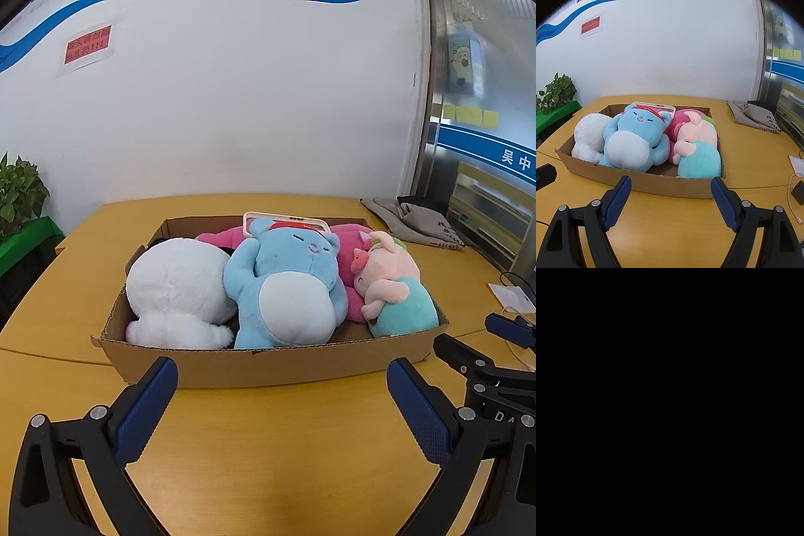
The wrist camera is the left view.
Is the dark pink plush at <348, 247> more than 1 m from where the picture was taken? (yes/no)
No
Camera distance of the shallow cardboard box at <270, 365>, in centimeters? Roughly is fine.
26 cm
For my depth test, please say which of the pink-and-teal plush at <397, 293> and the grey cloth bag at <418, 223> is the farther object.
The grey cloth bag
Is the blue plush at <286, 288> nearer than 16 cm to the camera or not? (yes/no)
No
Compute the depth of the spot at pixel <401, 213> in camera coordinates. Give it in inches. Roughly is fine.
30 in
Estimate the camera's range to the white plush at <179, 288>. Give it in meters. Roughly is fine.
0.28 m
